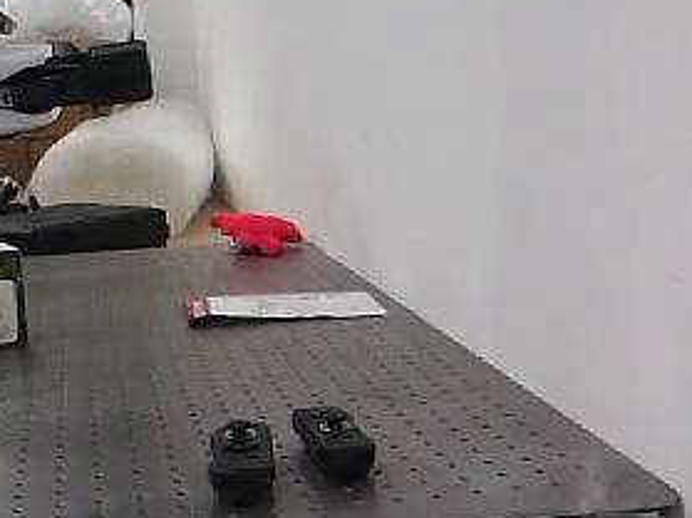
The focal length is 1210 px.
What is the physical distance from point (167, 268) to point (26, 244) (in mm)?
362

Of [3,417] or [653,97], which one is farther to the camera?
[3,417]

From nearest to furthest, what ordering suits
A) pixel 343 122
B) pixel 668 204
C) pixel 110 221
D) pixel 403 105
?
pixel 668 204
pixel 403 105
pixel 343 122
pixel 110 221

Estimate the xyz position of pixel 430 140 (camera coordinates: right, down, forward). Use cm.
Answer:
(8.1, -11.4, 117.2)

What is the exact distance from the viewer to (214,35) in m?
2.785

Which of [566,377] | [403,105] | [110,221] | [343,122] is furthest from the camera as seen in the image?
[110,221]

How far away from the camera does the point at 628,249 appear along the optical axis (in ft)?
2.523

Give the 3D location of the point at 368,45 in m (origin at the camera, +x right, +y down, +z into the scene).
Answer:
(0.025, -0.242, 1.387)

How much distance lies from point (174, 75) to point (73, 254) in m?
1.613

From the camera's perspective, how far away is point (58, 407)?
937 mm

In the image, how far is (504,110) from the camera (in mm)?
972

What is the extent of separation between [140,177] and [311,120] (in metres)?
0.624

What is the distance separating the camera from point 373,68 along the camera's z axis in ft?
4.485

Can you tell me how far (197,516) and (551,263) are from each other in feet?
1.109

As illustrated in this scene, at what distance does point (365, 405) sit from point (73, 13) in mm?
1966

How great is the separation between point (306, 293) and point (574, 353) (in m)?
0.547

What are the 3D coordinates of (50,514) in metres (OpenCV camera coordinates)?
(-0.174, 0.151, 0.708)

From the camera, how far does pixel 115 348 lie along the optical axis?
3.731 ft

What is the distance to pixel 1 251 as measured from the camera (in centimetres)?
113.2

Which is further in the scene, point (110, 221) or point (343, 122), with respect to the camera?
point (110, 221)

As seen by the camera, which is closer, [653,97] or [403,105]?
[653,97]

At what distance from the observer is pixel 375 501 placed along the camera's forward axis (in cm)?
71.9

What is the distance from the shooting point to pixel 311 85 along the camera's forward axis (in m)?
1.715
